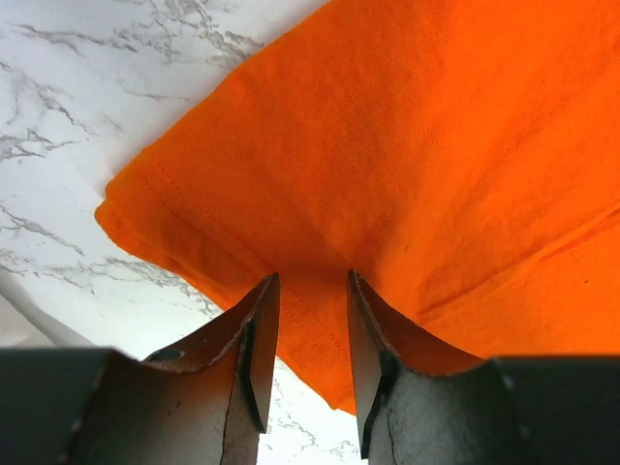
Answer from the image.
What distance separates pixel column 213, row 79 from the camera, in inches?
Maybe 4.8 in.
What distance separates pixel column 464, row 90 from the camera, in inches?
Maybe 5.0 in.
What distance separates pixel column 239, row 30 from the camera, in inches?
Maybe 4.5 in.
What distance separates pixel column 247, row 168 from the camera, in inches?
Maybe 5.3 in.
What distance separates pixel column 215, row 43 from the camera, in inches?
Maybe 4.5 in.
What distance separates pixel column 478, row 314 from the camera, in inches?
Maybe 6.9 in.
